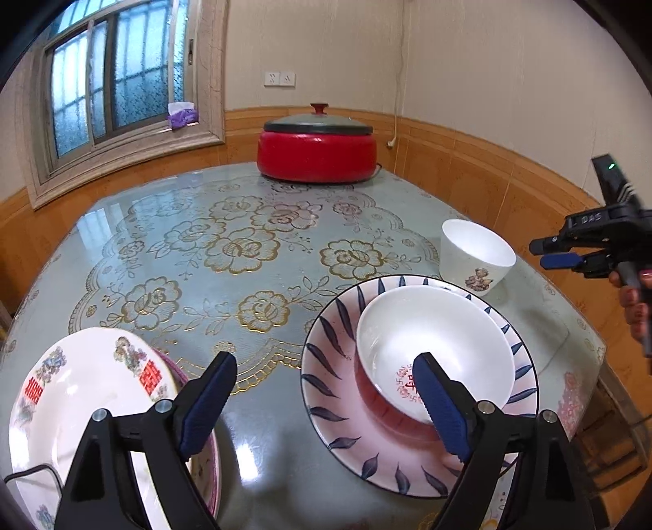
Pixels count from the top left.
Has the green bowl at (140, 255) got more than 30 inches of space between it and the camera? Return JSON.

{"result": null}

Depth to pixel (396, 226), please. I need it in inches. Return JSON.

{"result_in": 15.7}

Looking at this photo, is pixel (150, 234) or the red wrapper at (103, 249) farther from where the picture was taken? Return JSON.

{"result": null}

